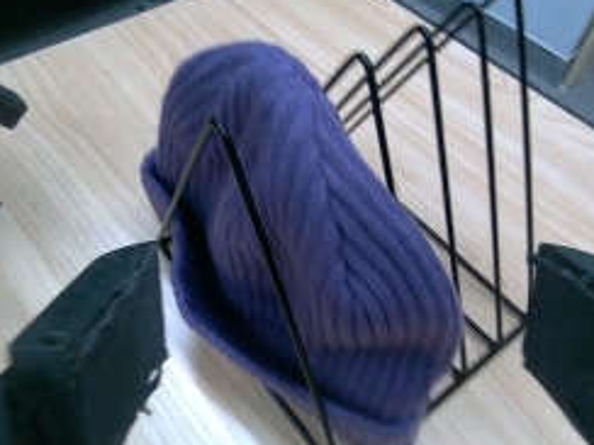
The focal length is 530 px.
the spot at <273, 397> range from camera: 294mm
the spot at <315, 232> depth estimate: 175mm
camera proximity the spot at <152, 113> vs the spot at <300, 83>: The spot at <300, 83>
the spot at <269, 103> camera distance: 176mm
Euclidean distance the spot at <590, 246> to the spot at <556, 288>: 328mm
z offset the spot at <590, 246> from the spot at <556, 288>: 284mm
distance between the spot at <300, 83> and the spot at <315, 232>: 49mm
